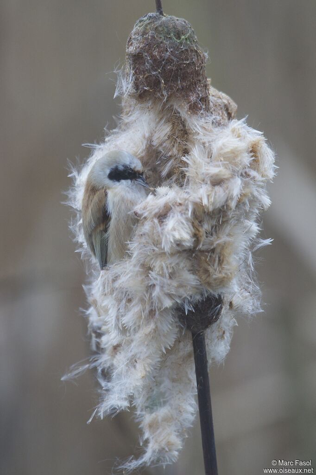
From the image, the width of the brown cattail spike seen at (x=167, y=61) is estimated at 1.7 inches.
